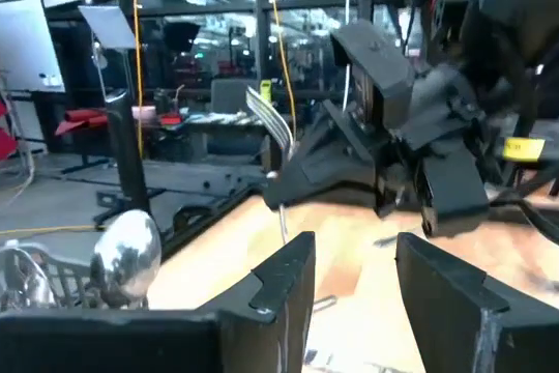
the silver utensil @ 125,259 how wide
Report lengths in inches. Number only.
1.6
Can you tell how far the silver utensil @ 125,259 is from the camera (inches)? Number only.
8.2
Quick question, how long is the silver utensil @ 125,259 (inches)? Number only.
2.4
